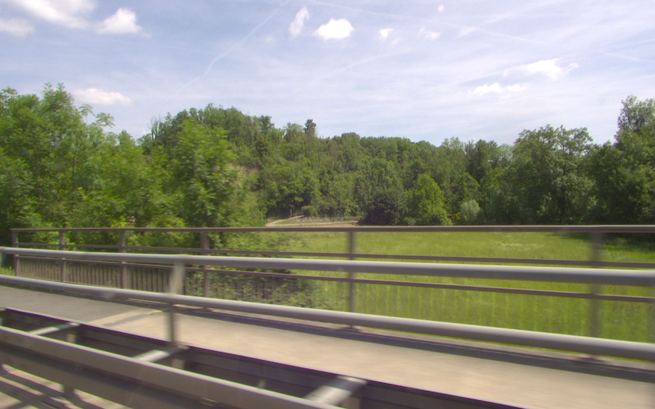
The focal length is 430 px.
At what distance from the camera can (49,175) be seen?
684 inches

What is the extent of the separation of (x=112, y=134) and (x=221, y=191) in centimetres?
657

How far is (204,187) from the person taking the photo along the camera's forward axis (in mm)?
11385

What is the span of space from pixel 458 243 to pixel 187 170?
5208 centimetres

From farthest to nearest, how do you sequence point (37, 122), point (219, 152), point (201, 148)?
point (37, 122), point (219, 152), point (201, 148)

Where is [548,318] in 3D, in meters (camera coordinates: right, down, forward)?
(10.57, 5.25, 20.54)

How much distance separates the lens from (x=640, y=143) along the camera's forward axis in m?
65.2

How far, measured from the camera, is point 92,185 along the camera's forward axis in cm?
1471

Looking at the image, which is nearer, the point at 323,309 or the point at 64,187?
the point at 323,309

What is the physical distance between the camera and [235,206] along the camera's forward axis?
12.6m

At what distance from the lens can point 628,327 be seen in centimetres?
1934

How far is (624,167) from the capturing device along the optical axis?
202ft

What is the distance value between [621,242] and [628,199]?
6.66m

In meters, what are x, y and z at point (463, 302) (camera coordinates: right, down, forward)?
(7.68, 5.31, 24.17)

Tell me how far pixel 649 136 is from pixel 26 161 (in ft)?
262

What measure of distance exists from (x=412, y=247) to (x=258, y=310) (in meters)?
45.4

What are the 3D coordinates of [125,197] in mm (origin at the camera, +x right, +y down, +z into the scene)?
(-6005, -179, 12901)

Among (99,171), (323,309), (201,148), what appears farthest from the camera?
(99,171)

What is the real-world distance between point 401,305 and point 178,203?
13.9m

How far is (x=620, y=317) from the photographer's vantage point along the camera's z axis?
20.8 m

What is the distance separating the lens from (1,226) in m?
15.9

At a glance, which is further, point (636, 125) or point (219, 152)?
point (636, 125)

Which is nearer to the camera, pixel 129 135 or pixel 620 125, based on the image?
pixel 129 135
